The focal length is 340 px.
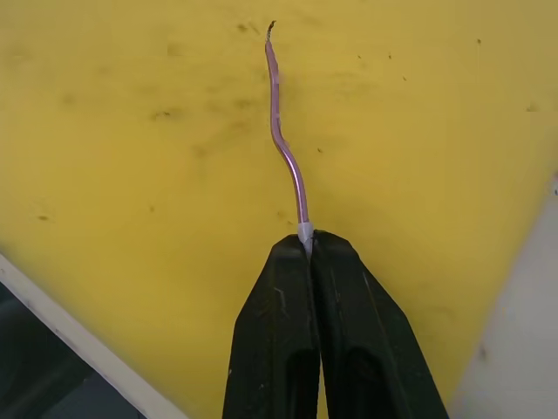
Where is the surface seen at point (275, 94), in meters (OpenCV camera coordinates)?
(-0.001, -0.045, 0.136)

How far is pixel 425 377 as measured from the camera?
58mm

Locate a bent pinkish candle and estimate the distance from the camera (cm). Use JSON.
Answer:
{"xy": [286, 147], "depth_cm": 12.5}

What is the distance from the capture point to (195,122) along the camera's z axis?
0.13 meters

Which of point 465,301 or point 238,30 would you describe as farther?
point 238,30

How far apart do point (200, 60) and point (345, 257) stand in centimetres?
10.5

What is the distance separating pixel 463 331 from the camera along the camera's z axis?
0.12m

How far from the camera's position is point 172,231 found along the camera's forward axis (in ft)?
0.39

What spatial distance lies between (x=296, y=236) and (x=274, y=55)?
0.08 meters

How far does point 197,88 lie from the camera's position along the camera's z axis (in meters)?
0.14

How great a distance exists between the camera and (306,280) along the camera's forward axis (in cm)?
7.3

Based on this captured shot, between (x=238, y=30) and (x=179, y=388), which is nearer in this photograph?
(x=179, y=388)

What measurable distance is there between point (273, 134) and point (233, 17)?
0.195 feet

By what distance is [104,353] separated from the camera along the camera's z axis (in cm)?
11.2

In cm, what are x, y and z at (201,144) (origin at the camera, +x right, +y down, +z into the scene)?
(-2.9, -2.4, 13.0)

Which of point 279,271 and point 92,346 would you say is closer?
point 279,271

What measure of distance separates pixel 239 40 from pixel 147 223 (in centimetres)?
8.5

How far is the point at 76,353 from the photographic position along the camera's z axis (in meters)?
0.12
